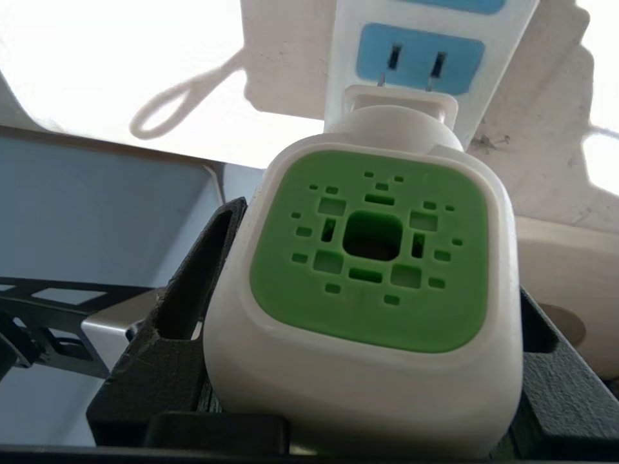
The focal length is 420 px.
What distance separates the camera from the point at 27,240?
1121mm

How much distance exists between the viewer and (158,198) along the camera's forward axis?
4.035 feet

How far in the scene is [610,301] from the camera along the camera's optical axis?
56.56 inches

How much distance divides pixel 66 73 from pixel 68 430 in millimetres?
918

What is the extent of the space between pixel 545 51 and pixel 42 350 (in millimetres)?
592

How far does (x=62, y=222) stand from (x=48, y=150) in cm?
31.7

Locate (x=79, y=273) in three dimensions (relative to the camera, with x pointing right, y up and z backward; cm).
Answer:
(-59.6, -10.8, -107.0)

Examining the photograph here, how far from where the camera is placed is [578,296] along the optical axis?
1449mm

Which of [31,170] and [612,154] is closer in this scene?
[612,154]

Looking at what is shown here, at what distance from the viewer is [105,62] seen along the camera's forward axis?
0.167m

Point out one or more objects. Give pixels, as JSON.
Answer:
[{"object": "light-blue socket", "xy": [419, 54]}]

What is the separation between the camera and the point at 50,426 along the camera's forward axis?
2.800ft

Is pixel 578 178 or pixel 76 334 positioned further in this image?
pixel 76 334

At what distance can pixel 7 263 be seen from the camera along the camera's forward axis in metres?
1.076

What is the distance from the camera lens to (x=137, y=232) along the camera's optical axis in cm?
116.0

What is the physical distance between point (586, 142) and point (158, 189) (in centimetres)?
122.5

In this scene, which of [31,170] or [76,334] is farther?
[31,170]

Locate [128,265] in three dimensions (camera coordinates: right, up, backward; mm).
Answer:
(-481, -88, -1100)
